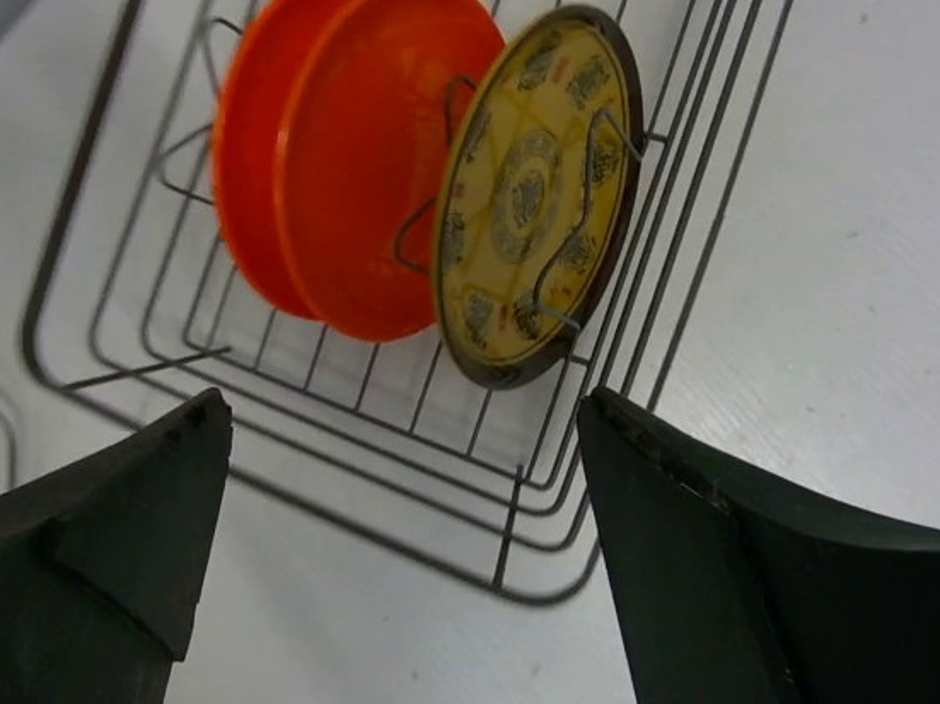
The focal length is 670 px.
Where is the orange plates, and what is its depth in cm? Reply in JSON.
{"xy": [345, 167], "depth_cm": 24.9}
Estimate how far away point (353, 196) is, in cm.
25.6
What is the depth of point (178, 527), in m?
0.11
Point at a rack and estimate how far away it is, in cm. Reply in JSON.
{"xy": [369, 455], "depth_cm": 34.8}
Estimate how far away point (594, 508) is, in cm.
13.6
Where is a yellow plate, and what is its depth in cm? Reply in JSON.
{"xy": [539, 195], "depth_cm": 24.9}
